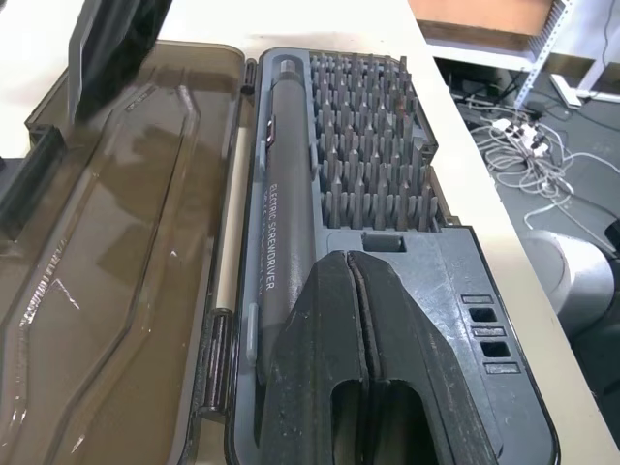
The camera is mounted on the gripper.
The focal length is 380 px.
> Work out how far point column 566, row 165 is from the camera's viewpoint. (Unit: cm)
124.2 centimetres
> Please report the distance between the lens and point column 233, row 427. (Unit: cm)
8.5 centimetres
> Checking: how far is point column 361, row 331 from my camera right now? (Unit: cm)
8.0 centimetres
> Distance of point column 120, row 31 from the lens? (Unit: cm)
14.1 centimetres
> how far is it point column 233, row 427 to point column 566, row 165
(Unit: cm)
146.7 centimetres
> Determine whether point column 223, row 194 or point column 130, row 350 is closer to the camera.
point column 130, row 350
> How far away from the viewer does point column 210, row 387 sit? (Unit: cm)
9.3 centimetres
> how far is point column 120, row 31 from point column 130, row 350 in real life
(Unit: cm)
11.5 centimetres
